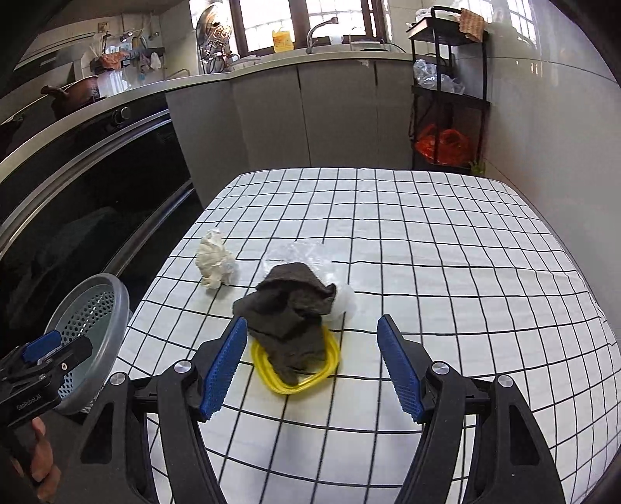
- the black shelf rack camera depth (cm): 53.1
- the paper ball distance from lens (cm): 26.5
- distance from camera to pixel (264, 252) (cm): 32.3
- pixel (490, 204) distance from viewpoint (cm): 35.2
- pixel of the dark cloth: (291, 322)
